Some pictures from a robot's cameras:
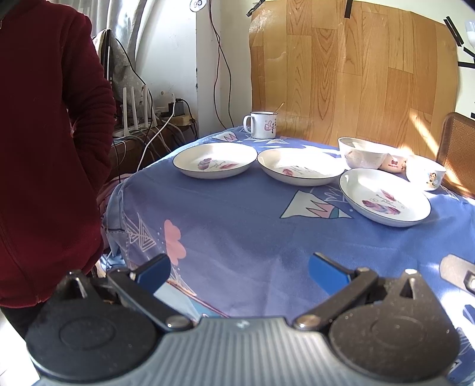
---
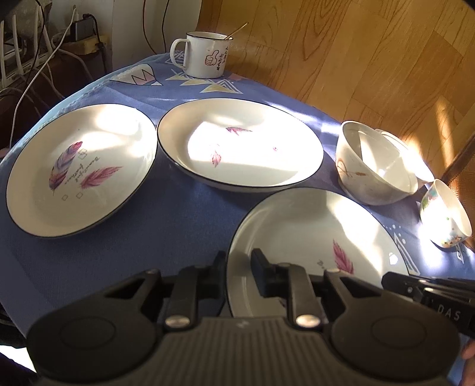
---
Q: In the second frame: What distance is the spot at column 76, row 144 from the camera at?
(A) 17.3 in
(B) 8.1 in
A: (B) 8.1 in
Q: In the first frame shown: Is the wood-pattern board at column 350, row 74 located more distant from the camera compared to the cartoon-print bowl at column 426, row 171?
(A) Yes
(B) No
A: (A) Yes
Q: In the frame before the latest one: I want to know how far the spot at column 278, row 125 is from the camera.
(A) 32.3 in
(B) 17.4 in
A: (A) 32.3 in
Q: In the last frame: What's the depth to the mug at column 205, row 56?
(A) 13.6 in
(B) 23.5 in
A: (A) 13.6 in
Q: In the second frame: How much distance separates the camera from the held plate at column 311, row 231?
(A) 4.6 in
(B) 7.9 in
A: (B) 7.9 in
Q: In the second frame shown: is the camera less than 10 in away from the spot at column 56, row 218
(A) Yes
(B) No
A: (A) Yes
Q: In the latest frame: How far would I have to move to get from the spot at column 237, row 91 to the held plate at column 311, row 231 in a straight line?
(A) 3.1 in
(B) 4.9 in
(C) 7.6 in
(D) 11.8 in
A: (D) 11.8 in
